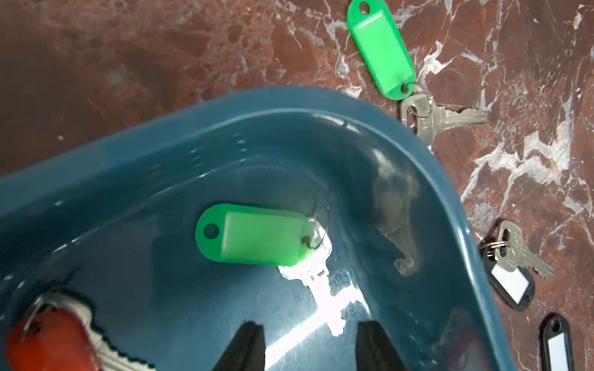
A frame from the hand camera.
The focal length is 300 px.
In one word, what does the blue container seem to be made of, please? Plastic
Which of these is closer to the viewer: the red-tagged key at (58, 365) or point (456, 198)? point (456, 198)
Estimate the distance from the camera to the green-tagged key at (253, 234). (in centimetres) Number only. 12.6
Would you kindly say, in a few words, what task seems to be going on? Sorting tagged keys
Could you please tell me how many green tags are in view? Two green tags
